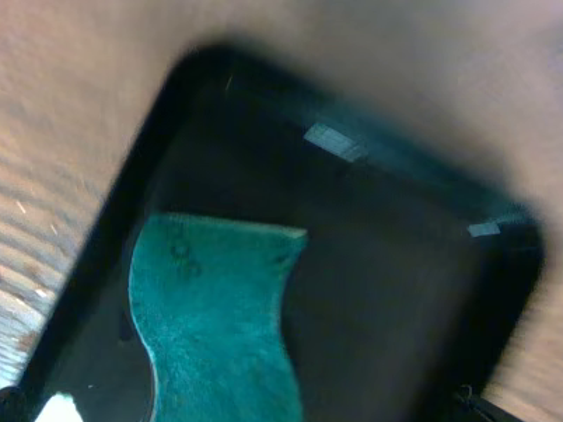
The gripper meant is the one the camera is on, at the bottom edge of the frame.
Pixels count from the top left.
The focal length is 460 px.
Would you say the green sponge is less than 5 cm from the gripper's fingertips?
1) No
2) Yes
1)
